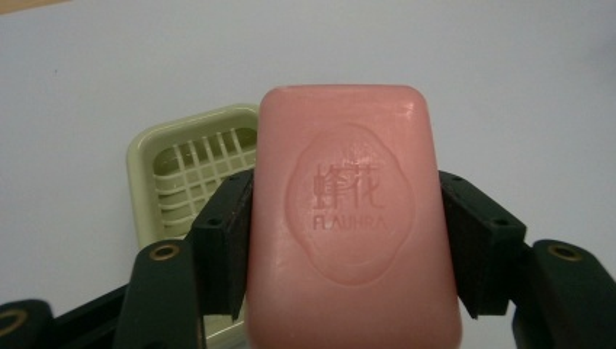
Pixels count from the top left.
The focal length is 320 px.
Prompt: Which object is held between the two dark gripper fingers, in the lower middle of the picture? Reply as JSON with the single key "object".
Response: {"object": "bar of soap"}

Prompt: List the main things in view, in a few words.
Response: Pink soap, green dish, black gripper, white surface

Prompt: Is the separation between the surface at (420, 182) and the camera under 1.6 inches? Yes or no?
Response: No

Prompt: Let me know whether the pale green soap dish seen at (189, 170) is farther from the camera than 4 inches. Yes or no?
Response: Yes

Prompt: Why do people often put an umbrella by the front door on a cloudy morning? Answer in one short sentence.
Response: So they remember to take it in case it rains.

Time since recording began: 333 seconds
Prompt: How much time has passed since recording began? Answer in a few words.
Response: 333 seconds

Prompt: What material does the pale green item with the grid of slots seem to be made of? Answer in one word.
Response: Plastic

